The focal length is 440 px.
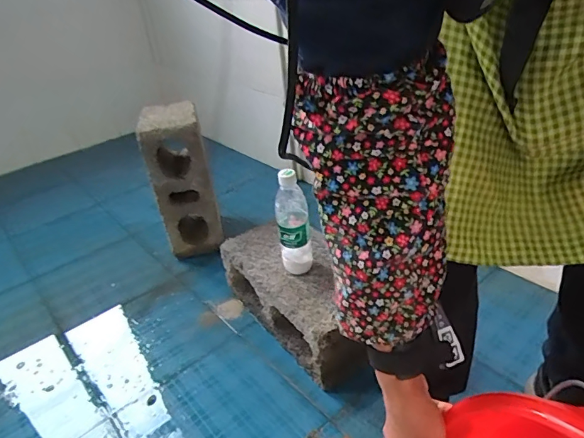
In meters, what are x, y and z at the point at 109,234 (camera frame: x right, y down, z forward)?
(-0.562, 0.048, 1.356)

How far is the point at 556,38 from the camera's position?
39.9cm

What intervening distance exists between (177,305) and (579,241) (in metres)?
0.863

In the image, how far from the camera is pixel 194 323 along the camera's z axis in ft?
3.337

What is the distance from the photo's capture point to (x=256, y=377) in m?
0.881

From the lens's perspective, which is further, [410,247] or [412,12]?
[410,247]

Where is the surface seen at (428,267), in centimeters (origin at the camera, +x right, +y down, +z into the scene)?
(11.3, 4.0, 36.6)

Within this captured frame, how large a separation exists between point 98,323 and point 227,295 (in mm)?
317

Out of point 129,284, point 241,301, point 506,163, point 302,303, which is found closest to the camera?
point 506,163

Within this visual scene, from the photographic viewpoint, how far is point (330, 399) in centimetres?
81.5

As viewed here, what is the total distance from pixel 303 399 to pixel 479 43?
26.22 inches

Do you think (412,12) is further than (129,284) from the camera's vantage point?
No

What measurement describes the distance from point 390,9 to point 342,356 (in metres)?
0.686

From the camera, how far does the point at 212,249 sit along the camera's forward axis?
1243 mm

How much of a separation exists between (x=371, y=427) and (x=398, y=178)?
59.4 centimetres

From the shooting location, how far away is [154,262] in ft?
4.071

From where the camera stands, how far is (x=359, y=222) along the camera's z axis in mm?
336

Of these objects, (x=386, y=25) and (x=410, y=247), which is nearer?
(x=386, y=25)

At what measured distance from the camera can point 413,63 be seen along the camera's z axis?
279mm

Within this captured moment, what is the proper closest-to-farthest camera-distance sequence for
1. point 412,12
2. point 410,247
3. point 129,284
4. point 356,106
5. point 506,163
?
point 412,12 < point 356,106 < point 410,247 < point 506,163 < point 129,284

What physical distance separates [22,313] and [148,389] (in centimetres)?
45.4

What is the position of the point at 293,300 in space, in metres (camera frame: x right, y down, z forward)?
(0.004, 0.156, 0.845)

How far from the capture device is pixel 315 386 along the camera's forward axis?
2.770ft
